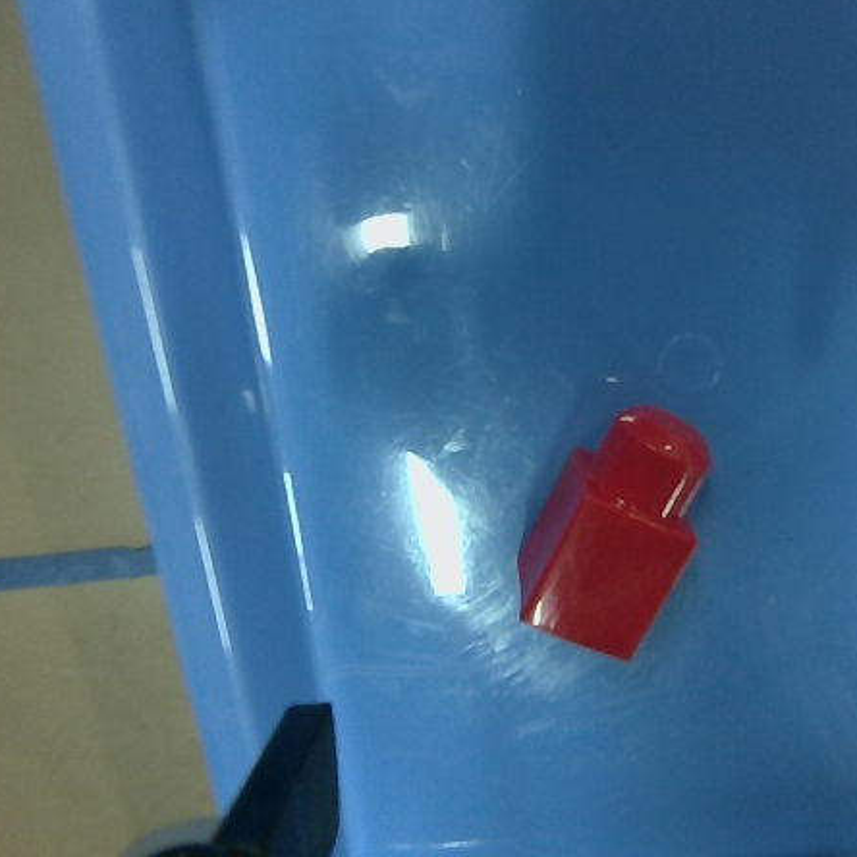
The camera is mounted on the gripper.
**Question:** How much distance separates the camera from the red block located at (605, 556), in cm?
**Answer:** 21.0 centimeters

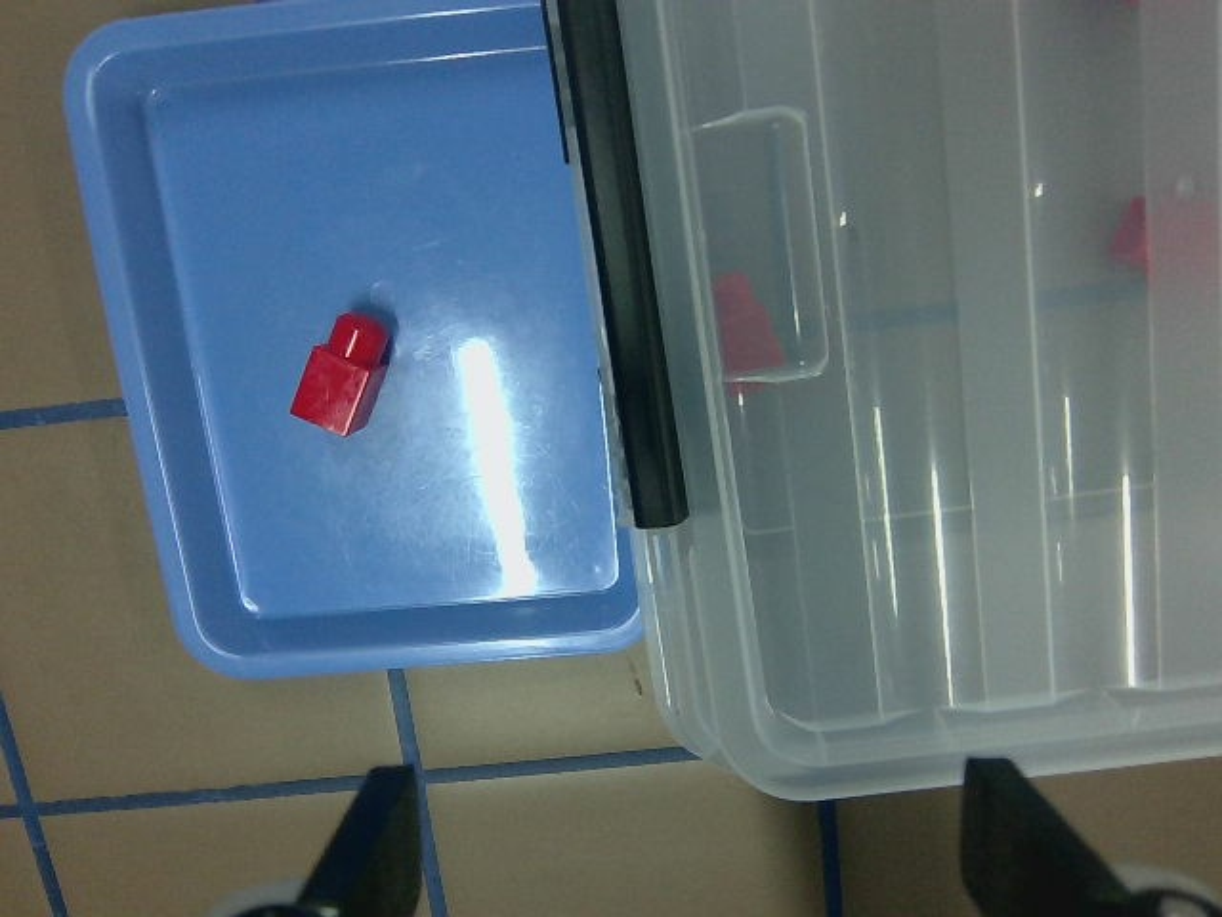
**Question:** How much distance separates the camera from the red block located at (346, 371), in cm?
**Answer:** 43.3 centimeters

